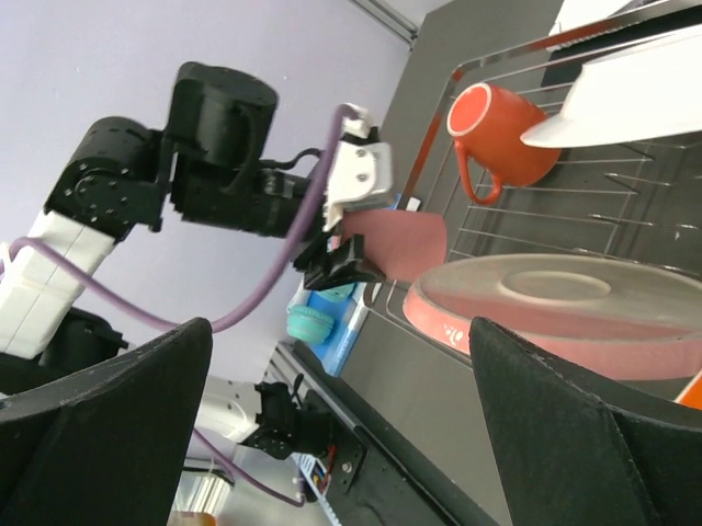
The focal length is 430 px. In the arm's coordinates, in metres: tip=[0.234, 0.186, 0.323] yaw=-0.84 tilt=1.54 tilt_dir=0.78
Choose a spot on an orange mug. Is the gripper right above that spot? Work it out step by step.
Orange mug: pixel (499, 132)
Going straight down, the gripper lands at: (696, 452)
Gap right in the picture ≈ -0.010 m
Gap up in the picture ≈ 0.281 m
Picture right, in the arm's axes = (cos(yaw), sin(yaw)) = (cos(-0.84), sin(-0.84)) = (0.667, -0.745)
Picture up, in the arm's axes = (-sin(yaw), cos(yaw)) = (0.745, 0.667)
Move = gap right * picture right + gap up * picture up = -0.010 * (0.667, -0.745) + 0.281 * (0.745, 0.667) = (0.203, 0.195) m
Goal = tip + move = (0.234, 0.186) + (0.203, 0.195) = (0.437, 0.381) m
Distance to move = sqrt(0.203^2 + 0.195^2) = 0.281 m
Lined up (within 0.02 m)? 0.281 >= 0.02, so no
